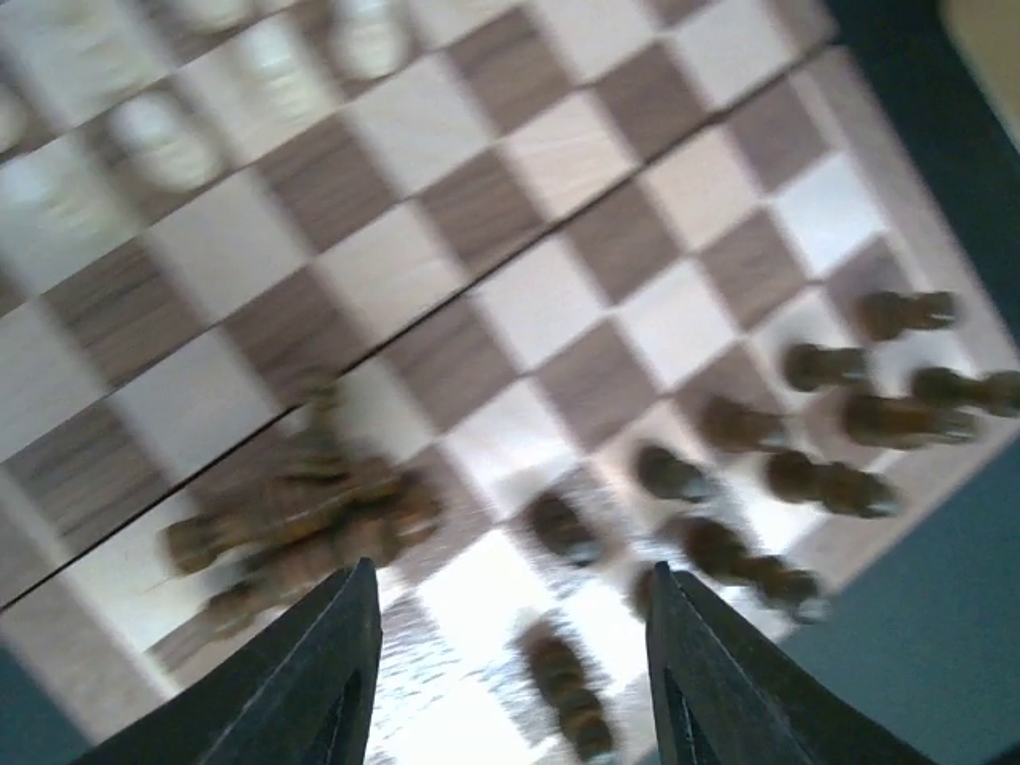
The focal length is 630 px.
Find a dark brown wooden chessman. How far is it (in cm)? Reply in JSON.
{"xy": [553, 665], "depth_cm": 17.2}
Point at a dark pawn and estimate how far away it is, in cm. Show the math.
Pixel: (845, 490)
Endpoints: (827, 508), (839, 462)
Size in the image = sqrt((839 - 827)^2 + (508 - 462)^2) = 48 px
Actual size ≈ 1.3 cm
Depth = focal length * actual size / size in the image = 630 * 1.3 / 48 = 17.1 cm
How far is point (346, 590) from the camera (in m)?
0.08
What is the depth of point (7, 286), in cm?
15.3
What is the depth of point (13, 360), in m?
0.15
